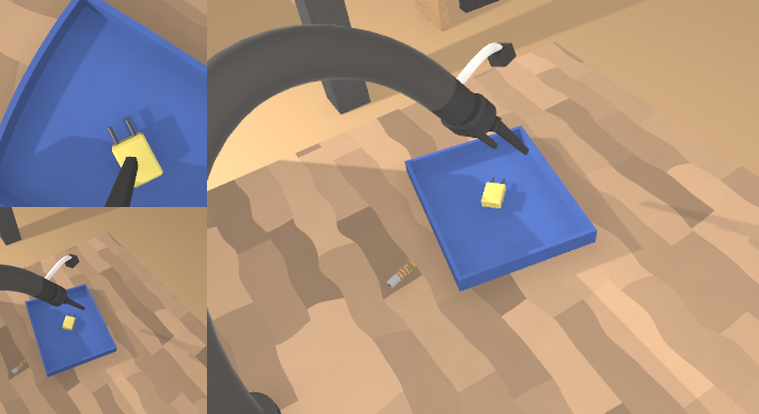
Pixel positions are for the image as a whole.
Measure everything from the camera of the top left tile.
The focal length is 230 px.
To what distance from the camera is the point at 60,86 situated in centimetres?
23.5

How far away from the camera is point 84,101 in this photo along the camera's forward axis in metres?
0.234

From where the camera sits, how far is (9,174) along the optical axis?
243mm

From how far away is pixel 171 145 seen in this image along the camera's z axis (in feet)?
0.757

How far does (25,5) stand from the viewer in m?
0.237

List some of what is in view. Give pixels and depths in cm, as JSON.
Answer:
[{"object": "plug", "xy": [137, 149], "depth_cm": 21.6}, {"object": "tray", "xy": [161, 101], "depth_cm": 22.9}]

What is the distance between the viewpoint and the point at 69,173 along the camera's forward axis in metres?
0.239

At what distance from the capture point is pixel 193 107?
22.7cm

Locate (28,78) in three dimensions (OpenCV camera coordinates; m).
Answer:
(-0.072, -0.021, 0.210)

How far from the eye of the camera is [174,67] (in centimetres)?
22.7
